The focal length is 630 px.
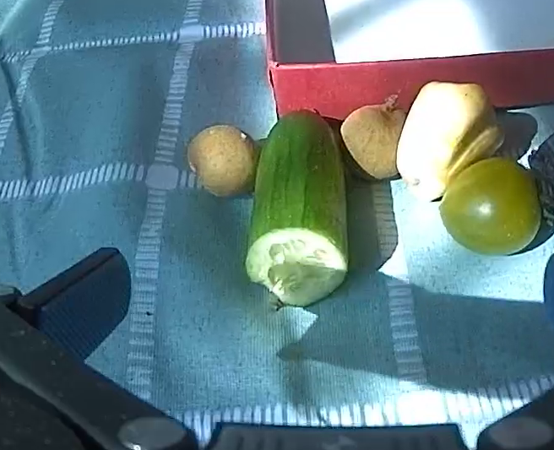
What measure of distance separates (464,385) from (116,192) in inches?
5.98

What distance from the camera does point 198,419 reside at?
0.192 m

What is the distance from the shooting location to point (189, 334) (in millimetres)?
210

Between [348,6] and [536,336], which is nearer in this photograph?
[536,336]

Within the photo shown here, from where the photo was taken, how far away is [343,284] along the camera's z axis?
0.723 feet

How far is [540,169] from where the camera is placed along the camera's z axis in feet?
0.719

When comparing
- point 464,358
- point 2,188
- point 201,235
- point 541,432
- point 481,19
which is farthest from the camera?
point 481,19

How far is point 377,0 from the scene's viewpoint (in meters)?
0.320

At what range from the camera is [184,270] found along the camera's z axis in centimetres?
22.5

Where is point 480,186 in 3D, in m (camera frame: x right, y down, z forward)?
(0.069, -0.012, 0.206)

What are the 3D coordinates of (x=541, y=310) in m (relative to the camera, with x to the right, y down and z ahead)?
(0.090, 0.032, 0.203)

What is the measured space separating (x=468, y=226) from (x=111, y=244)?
0.130 metres

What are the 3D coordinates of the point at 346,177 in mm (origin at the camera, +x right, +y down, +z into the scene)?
(28, -19, 250)

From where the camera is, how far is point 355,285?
0.219 meters

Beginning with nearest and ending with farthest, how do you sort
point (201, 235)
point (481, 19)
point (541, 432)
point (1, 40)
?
1. point (541, 432)
2. point (201, 235)
3. point (481, 19)
4. point (1, 40)

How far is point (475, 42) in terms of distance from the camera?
289mm

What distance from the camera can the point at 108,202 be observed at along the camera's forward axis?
248 millimetres

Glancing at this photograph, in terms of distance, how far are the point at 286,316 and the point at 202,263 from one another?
0.121ft

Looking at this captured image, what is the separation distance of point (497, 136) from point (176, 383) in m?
0.144

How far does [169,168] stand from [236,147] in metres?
0.038

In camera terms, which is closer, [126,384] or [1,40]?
[126,384]

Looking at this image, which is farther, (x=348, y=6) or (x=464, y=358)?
(x=348, y=6)

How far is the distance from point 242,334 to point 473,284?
0.265 feet
